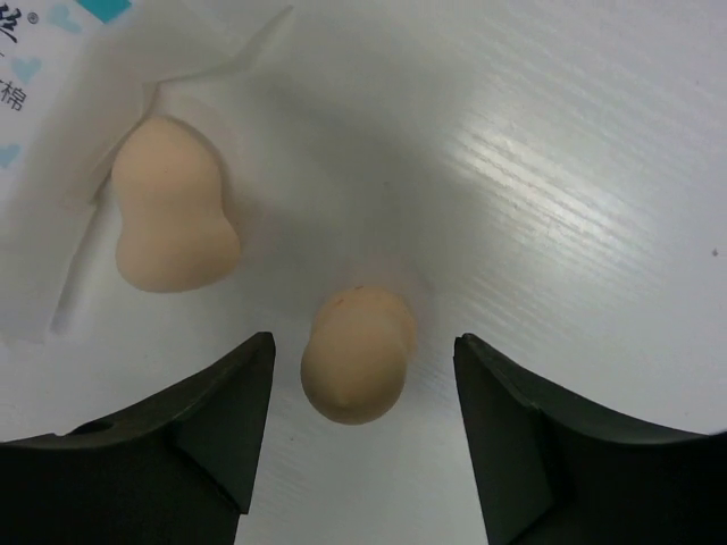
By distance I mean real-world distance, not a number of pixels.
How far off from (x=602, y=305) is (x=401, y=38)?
118 mm

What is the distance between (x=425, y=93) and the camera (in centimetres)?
14.8

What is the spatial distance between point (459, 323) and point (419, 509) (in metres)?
0.091

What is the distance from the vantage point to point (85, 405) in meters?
0.198

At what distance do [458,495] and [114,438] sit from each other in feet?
0.547

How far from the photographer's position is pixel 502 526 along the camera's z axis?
90 mm

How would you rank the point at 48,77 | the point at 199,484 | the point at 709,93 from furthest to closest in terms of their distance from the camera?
the point at 709,93, the point at 48,77, the point at 199,484

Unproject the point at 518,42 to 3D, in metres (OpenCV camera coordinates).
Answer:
(0.047, -0.075, 0.141)

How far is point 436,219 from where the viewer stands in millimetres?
160

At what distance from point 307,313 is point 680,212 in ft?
0.454

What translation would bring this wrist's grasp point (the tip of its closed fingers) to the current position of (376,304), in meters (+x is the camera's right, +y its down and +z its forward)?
(0.004, -0.012, 0.004)

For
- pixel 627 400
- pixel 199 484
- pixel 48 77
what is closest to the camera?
pixel 199 484

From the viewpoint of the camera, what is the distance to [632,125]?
0.145 metres

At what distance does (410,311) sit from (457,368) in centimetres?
3.7

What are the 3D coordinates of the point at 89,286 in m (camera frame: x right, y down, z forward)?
(-0.115, 0.004, 0.180)

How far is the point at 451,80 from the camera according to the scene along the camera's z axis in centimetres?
14.6

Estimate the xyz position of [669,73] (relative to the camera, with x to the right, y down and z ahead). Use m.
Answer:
(0.094, -0.065, 0.140)

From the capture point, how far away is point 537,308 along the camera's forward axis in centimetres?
16.6

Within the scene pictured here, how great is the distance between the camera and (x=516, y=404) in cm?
8.6

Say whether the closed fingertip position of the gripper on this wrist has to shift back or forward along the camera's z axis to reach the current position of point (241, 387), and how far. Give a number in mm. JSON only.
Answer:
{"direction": "back", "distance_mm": 44}

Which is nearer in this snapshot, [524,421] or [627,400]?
[524,421]

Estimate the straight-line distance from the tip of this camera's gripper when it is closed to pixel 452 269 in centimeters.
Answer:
4.4

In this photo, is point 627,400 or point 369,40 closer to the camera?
point 369,40

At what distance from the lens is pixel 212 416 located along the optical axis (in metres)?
0.087

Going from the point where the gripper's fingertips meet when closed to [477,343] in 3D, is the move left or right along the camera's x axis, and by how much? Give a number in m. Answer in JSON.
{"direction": "right", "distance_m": 0.034}

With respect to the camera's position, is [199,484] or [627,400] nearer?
[199,484]

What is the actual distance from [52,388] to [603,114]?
0.247m
